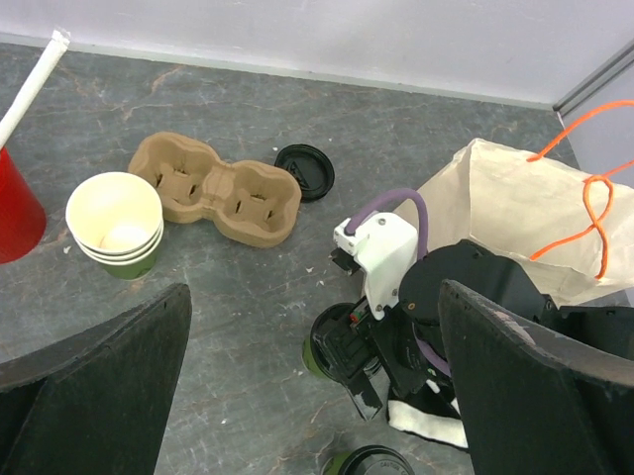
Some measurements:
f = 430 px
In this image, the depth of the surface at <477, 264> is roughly 24.3 cm.
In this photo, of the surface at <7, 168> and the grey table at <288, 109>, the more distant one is the grey table at <288, 109>.
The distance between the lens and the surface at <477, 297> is 12.4 cm.
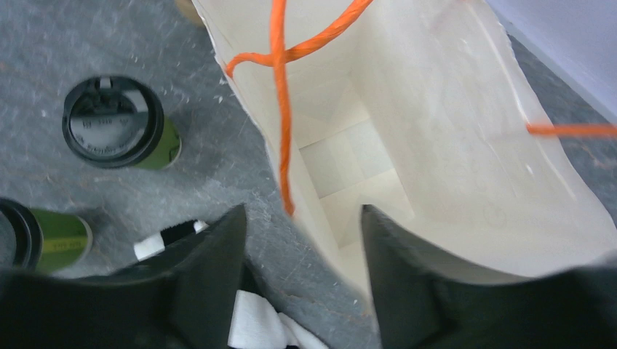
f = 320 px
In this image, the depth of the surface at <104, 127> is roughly 28.4 cm.
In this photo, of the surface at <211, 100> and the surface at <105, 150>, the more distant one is the surface at <211, 100>.
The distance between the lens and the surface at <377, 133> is 40.7 cm.
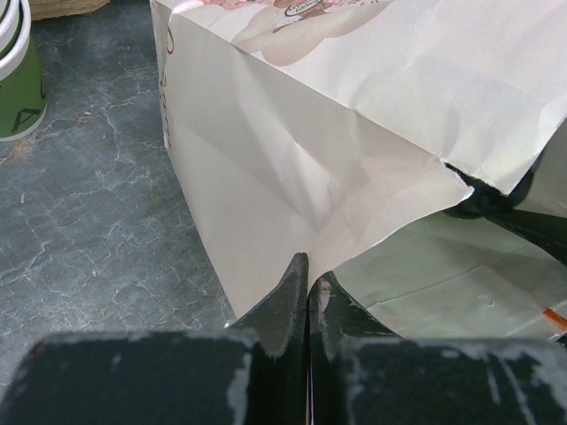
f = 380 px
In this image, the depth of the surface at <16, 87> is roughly 22.6 cm.
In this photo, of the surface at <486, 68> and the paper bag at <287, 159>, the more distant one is the paper bag at <287, 159>.
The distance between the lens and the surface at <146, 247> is 30.7 cm.
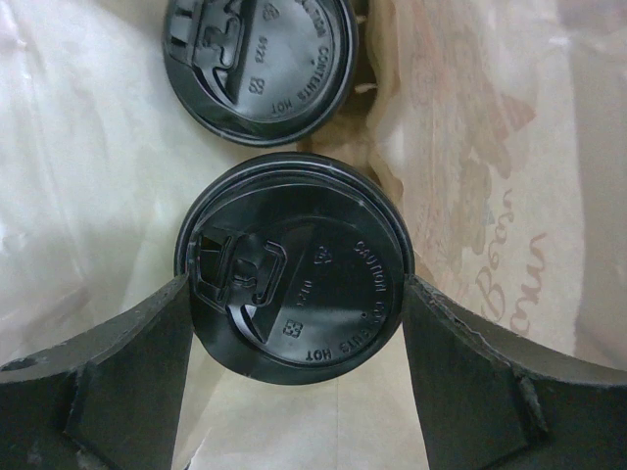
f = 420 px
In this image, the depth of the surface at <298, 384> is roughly 15.3 cm.
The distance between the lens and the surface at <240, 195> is 13.9 cm.
